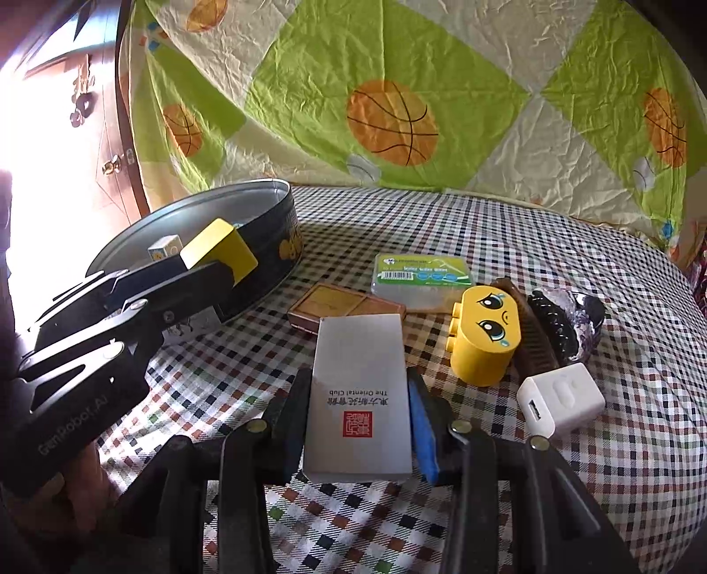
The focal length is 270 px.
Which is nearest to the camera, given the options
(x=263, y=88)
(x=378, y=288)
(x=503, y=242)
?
(x=378, y=288)

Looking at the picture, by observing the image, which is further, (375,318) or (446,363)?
(446,363)

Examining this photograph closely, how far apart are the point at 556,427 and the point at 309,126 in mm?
541

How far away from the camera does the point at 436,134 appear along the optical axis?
365mm

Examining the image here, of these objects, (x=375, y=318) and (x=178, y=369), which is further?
(x=178, y=369)

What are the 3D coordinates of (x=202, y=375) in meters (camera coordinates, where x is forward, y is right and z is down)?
(0.161, -0.106, 0.050)

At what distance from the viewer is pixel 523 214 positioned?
365mm

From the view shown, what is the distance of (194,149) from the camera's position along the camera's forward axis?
0.498 meters

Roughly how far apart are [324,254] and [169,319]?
0.683 ft

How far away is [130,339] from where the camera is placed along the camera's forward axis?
0.066 m

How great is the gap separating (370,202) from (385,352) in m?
0.350

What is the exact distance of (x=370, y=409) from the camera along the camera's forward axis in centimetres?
9.9

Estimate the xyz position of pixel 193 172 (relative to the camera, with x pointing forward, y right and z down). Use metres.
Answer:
(0.538, -0.413, -0.334)

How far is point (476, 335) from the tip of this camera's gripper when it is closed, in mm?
67

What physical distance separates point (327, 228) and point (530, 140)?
0.357 m

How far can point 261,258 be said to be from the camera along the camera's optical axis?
211mm

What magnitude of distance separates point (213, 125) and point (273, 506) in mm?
685

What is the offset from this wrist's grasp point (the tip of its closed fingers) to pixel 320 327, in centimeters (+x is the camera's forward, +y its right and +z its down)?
(0.0, -1.8, -2.5)

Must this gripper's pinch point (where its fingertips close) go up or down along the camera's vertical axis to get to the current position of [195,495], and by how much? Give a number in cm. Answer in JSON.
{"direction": "down", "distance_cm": 1.8}

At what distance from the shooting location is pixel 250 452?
2.52 inches

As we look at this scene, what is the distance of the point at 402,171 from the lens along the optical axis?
437 millimetres

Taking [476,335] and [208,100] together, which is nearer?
[476,335]

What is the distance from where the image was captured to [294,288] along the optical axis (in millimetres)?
238

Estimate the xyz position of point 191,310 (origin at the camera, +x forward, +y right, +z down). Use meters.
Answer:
(0.096, -0.067, 0.003)

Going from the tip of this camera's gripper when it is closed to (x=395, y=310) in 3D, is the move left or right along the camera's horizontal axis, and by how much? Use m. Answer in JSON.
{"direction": "right", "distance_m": 0.025}

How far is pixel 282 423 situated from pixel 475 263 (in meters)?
0.239

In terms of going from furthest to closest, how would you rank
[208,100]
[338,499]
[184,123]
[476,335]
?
[184,123]
[208,100]
[476,335]
[338,499]
